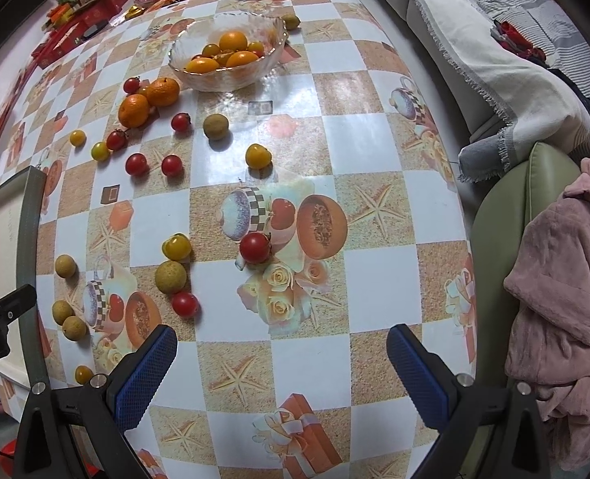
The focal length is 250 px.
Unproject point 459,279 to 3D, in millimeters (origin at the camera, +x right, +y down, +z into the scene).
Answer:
(147, 33, 186)

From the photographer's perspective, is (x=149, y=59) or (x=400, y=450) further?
(x=149, y=59)

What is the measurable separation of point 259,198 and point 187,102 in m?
0.14

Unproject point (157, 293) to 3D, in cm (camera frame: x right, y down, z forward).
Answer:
(-11.7, 4.5, 18.7)

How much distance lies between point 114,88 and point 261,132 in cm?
24.6

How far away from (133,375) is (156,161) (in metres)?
0.21

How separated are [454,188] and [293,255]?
0.17 metres

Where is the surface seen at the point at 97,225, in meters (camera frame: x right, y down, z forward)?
(-0.200, -0.018, 0.196)

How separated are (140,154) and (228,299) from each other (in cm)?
15.9

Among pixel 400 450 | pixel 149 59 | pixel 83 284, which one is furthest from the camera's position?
pixel 149 59

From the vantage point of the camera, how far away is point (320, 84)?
22.9 cm

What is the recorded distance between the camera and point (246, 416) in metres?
0.17

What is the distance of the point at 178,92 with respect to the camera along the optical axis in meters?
0.21

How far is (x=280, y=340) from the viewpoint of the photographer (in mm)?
183

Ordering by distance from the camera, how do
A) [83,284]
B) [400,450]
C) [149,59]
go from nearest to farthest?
1. [400,450]
2. [83,284]
3. [149,59]

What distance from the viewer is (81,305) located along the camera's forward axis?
180 millimetres

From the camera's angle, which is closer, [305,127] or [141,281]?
[141,281]

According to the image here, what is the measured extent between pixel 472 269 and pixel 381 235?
102 mm

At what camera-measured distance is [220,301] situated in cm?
18.8

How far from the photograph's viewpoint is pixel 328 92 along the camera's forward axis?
22.6cm

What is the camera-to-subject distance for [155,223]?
0.650 ft

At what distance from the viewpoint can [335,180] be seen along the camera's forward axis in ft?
0.68

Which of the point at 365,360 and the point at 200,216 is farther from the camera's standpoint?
the point at 200,216
